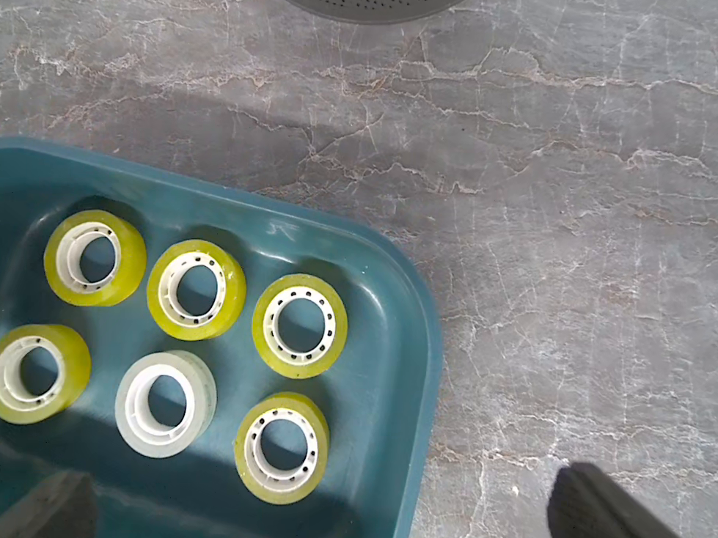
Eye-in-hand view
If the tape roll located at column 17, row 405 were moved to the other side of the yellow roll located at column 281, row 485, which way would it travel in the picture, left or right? right
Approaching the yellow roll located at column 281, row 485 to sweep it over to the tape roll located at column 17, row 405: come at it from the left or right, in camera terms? right
